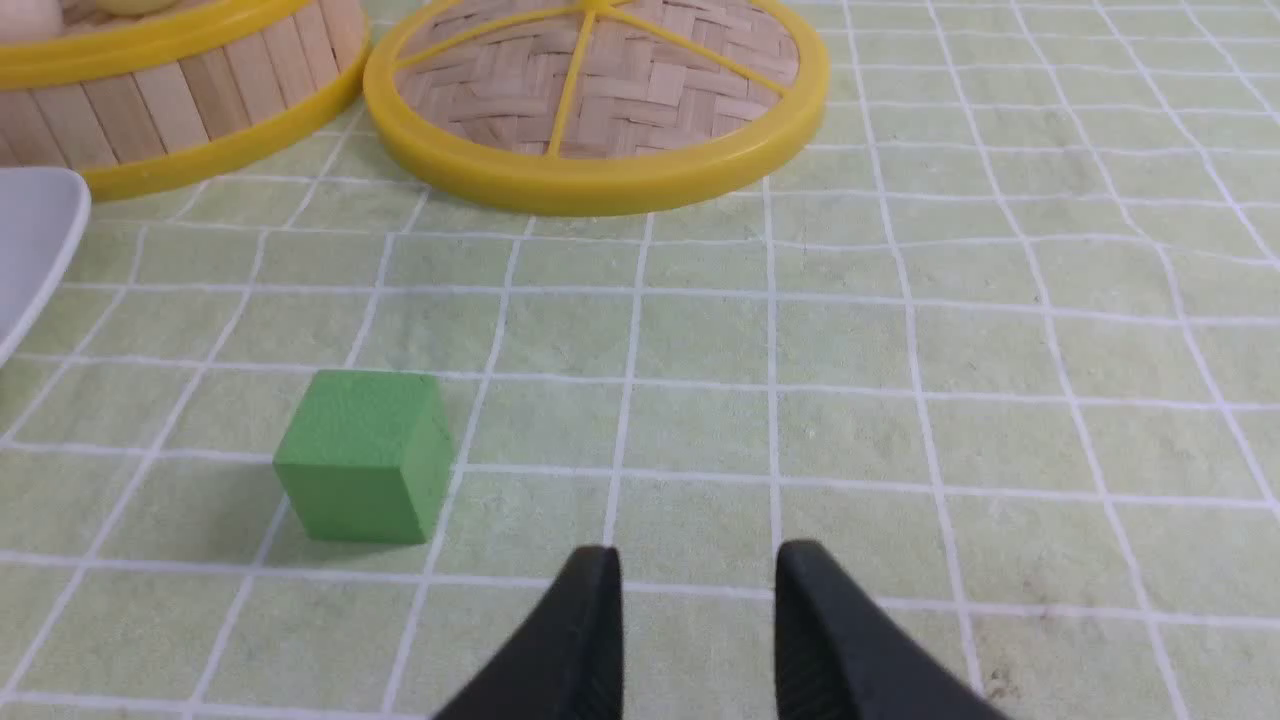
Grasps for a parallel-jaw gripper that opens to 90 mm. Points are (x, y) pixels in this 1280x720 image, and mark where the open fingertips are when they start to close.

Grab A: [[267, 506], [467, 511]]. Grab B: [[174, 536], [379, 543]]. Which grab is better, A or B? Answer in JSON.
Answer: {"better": "A", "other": "finger_hits_object"}

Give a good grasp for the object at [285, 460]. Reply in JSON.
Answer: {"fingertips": [[274, 502], [481, 458]]}

